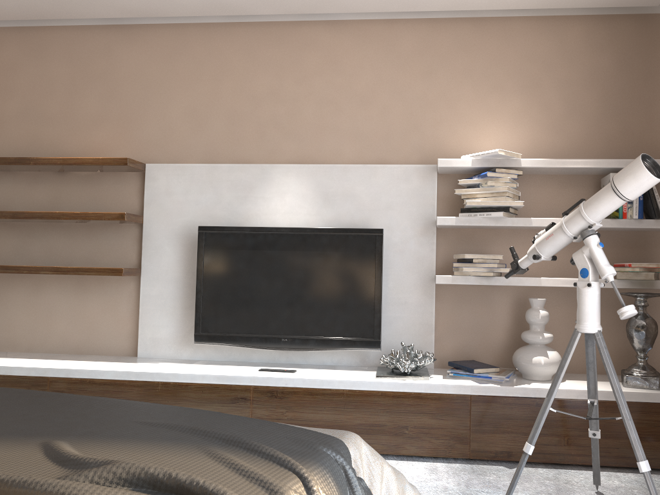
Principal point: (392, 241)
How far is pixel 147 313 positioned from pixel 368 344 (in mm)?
1412

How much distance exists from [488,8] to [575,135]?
2.95 ft

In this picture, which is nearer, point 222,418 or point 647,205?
point 222,418

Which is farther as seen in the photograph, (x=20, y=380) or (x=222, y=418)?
(x=20, y=380)

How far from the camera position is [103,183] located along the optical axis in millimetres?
3602

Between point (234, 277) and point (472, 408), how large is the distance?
153 cm

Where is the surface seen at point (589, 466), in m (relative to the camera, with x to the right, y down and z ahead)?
(0.98, 1.12, 2.83)

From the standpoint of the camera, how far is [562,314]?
3.29 meters

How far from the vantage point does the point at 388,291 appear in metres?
3.35

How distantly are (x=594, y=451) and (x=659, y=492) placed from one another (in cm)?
38

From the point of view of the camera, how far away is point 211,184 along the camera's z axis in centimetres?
349

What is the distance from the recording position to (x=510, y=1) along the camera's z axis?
322cm

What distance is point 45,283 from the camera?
360 cm

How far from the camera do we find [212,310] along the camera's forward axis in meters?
3.31

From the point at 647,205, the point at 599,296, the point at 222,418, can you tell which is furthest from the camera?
the point at 647,205

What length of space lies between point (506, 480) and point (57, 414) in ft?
6.59

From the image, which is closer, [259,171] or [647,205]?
[647,205]

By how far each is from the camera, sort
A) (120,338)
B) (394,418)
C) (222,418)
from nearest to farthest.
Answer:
1. (222,418)
2. (394,418)
3. (120,338)

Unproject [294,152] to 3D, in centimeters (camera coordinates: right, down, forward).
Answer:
(-60, -55, 349)

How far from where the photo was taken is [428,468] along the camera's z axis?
276cm

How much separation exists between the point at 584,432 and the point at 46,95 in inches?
150

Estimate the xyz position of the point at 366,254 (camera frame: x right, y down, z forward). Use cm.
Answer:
(-15, 7, 323)

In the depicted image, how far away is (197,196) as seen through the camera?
3494 mm
